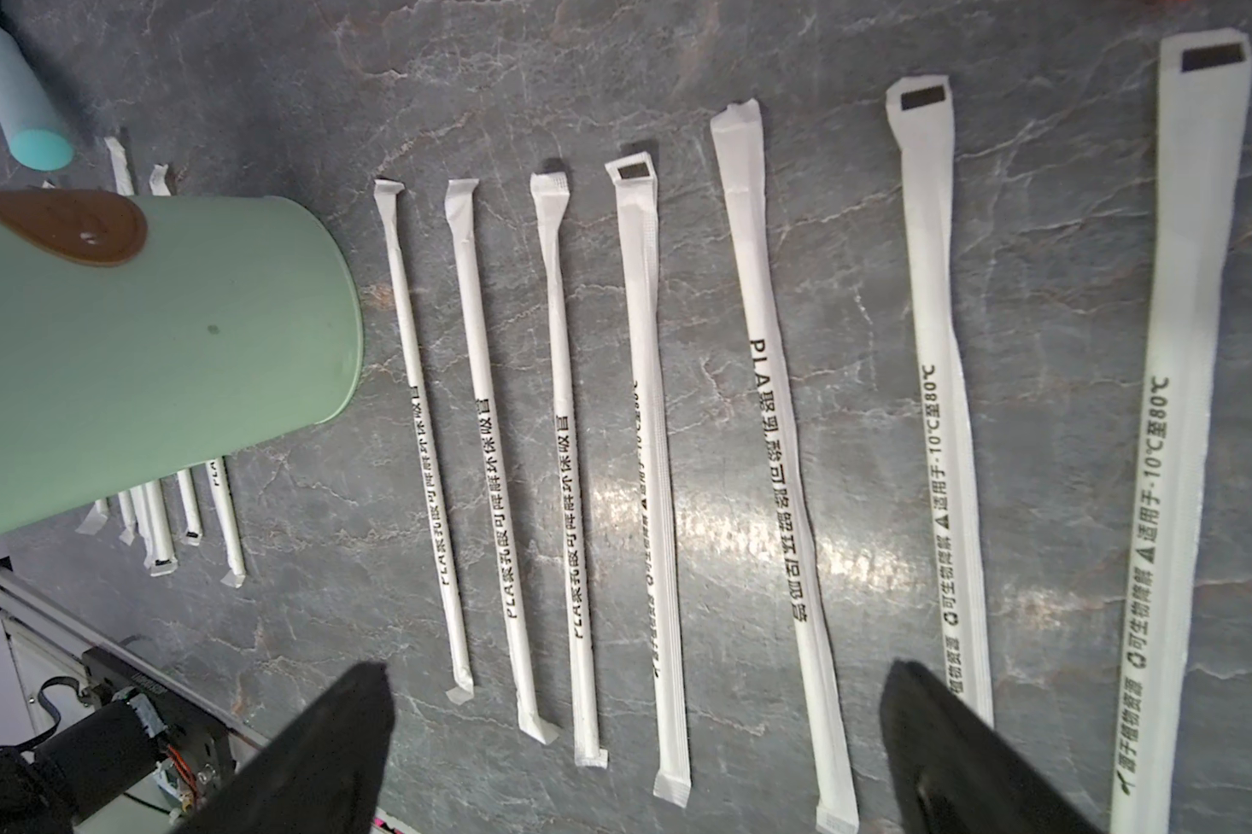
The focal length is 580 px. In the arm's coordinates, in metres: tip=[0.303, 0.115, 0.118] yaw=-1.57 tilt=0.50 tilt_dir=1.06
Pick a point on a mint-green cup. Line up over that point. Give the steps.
Mint-green cup: at (20, 379)
Where the gripper would land: (767, 477)
Offset right in the picture ≈ -0.195 m
Offset up in the picture ≈ 0.030 m
Picture right, in the arm's axes = (cos(yaw), sin(yaw)) = (cos(-1.57), sin(-1.57)) = (0.001, -1.000)
Picture up, in the arm's axes = (-sin(yaw), cos(yaw)) = (1.000, 0.001)
Move = offset right × picture right + offset up × picture up = -0.195 × (0.001, -1.000) + 0.030 × (1.000, 0.001) = (0.030, 0.195) m
New position = tip + move = (0.303, 0.115) + (0.030, 0.195) = (0.333, 0.310) m
Distance to move = √(0.030² + 0.195²) = 0.197 m
Lined up before moving (within 0.02 m)? 0.197 ≥ 0.02, so no
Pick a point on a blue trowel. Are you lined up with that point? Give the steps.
Blue trowel: at (31, 123)
Where the gripper would land: (767, 477)
Offset right in the picture ≈ -0.400 m
Offset up in the picture ≈ 0.120 m
Picture right, in the arm's axes = (cos(yaw), sin(yaw)) = (cos(-1.57), sin(-1.57)) = (0.001, -1.000)
Picture up, in the arm's axes = (-sin(yaw), cos(yaw)) = (1.000, 0.001)
Move = offset right × picture right + offset up × picture up = -0.400 × (0.001, -1.000) + 0.120 × (1.000, 0.001) = (0.120, 0.400) m
New position = tip + move = (0.303, 0.115) + (0.120, 0.400) = (0.423, 0.515) m
Distance to move = √(0.120² + 0.400²) = 0.418 m
Lined up (within 0.02 m)? 0.418 ≥ 0.02, so no
